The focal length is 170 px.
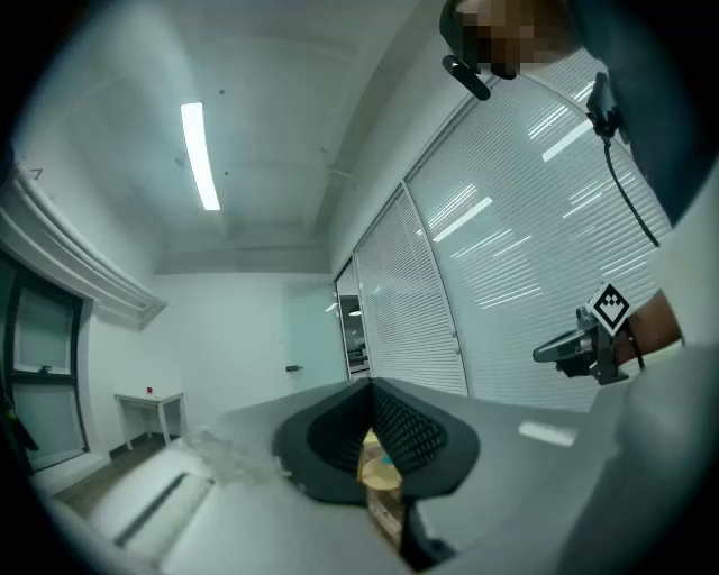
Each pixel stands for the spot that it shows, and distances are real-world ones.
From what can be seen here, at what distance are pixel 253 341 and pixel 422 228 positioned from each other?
8.007ft

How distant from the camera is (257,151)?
4.813ft

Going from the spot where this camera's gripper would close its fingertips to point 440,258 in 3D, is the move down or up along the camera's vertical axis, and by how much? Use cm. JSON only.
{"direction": "up", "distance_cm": 23.9}

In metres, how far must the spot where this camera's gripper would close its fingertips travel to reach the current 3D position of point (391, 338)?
1.43

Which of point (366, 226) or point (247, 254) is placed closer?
point (366, 226)

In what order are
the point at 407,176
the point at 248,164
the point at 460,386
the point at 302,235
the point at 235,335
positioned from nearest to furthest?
1. the point at 460,386
2. the point at 407,176
3. the point at 248,164
4. the point at 235,335
5. the point at 302,235

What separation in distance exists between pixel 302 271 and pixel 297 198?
1.17 m

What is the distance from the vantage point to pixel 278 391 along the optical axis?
197.0cm

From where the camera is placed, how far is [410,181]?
1.16m

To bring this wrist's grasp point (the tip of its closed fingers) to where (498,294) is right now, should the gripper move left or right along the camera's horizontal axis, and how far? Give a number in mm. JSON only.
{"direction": "right", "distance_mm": 648}

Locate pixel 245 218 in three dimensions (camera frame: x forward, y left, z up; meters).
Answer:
(2.357, 1.922, 1.161)

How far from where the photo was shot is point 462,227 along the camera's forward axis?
2.760 feet

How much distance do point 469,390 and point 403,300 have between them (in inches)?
30.44

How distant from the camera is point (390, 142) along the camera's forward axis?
1.26 m

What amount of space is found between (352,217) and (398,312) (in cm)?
135.3

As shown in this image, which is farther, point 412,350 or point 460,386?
point 412,350

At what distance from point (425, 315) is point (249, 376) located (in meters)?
2.32

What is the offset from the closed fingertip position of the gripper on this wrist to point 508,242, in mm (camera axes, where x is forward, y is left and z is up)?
(522, -671, 272)

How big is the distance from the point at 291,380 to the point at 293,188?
2.72 metres

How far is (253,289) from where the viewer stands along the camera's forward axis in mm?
2286

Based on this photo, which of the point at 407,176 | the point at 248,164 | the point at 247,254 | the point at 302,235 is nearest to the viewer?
the point at 407,176

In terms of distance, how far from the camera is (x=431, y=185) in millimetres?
994

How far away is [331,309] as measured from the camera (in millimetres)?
2676

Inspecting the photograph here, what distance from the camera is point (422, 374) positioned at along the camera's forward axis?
111.8 centimetres

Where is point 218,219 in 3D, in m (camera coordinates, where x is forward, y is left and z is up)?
(1.888, 2.041, 0.986)

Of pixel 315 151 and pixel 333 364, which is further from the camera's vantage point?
pixel 333 364

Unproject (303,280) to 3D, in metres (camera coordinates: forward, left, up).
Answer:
(2.652, 0.942, 0.139)
